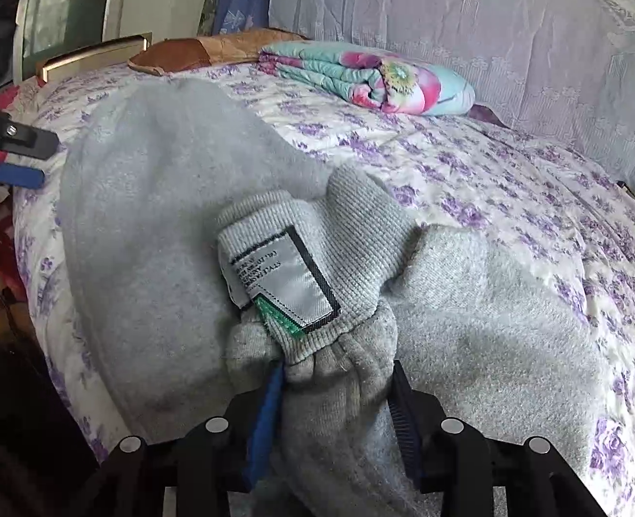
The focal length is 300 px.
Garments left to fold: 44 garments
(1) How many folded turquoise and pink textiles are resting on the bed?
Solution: There is one folded turquoise and pink textile on the bed.
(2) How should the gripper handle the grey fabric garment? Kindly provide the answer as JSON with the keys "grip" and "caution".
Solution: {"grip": "Close the jaws gently around a gathered fold of the fabric.", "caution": "Avoid pulling sharply, as this may stretch the ribbed knit."}
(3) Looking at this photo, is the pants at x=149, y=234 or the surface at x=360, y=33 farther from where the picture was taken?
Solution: the surface at x=360, y=33
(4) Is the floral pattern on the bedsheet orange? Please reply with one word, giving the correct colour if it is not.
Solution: Purple
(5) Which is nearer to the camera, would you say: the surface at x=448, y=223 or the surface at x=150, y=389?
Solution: the surface at x=150, y=389
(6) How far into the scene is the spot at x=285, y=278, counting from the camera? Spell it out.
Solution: thirteen centimetres
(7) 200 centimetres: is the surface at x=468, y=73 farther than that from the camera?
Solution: nope
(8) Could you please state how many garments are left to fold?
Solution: There are 44 garments left to fold.
